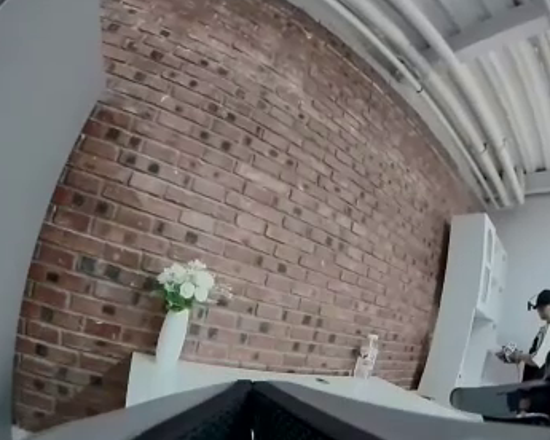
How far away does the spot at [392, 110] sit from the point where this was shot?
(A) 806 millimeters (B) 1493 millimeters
B
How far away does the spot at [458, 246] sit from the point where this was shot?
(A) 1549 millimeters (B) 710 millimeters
A
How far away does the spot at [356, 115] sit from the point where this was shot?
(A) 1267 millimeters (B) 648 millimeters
A
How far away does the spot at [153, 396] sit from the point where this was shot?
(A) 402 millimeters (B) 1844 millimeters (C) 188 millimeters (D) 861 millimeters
A
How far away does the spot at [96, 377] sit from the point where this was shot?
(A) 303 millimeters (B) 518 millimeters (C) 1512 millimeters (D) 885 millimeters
B
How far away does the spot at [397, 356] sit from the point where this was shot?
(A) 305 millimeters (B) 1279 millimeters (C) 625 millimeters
B
